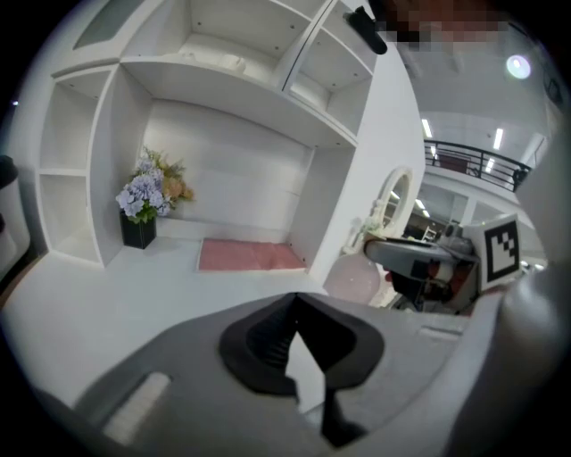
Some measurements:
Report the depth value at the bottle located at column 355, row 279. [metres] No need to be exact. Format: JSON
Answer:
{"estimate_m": 0.17}
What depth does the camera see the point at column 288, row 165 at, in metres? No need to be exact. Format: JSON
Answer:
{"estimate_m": 0.57}
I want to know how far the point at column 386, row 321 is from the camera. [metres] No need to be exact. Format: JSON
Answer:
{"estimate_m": 0.05}
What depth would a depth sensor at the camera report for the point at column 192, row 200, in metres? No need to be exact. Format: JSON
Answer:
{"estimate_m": 0.44}
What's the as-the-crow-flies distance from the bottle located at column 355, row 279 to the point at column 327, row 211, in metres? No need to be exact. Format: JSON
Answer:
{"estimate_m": 0.35}
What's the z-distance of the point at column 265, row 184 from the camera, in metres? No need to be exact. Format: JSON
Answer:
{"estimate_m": 0.56}
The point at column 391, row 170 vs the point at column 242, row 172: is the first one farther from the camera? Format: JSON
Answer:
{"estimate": true}
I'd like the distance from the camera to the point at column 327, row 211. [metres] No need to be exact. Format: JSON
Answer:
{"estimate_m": 0.48}
